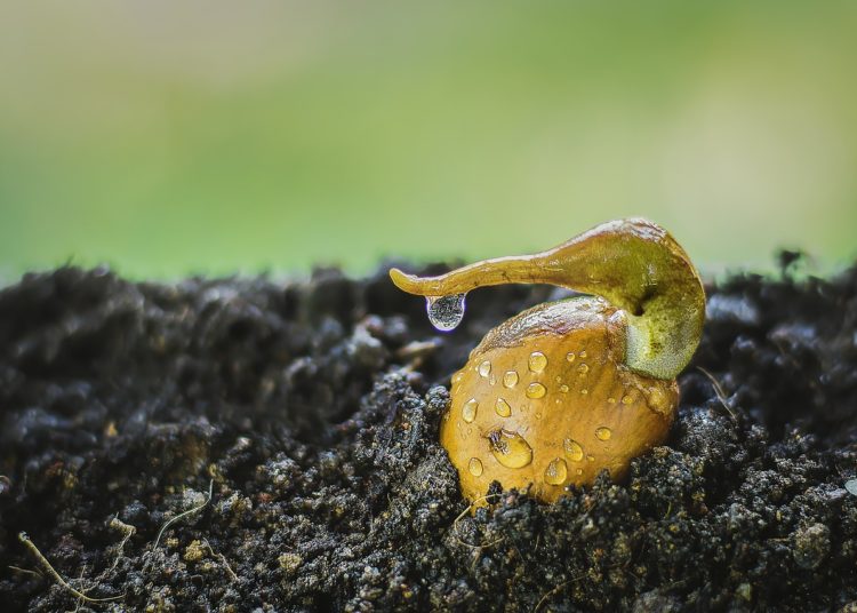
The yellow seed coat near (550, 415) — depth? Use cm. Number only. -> 8.0
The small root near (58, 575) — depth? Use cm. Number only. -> 8.7
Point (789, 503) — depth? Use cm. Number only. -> 8.3
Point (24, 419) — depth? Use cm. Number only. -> 10.1
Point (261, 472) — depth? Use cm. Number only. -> 9.3
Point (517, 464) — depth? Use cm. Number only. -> 8.1
